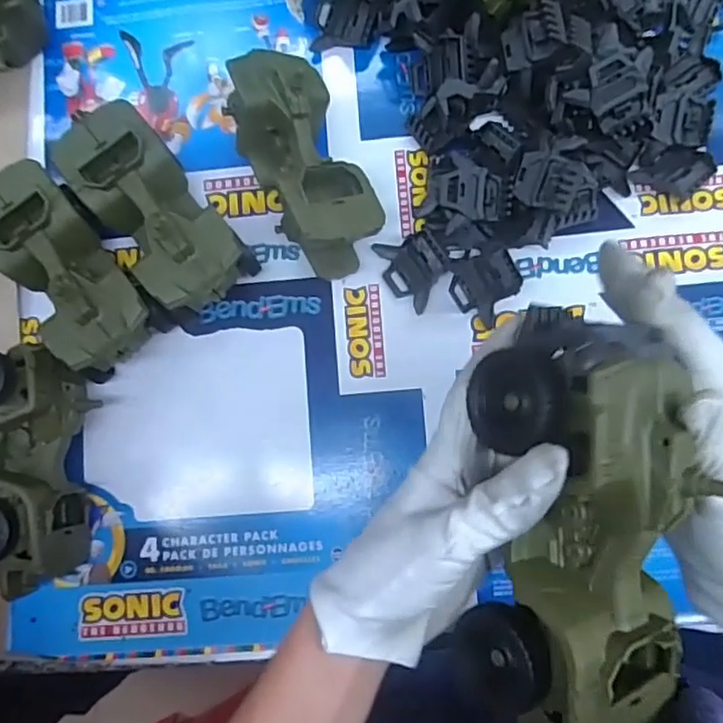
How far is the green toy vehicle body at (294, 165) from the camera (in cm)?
50.5
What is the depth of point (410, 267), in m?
0.497
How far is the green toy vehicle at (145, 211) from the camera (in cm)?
50.7
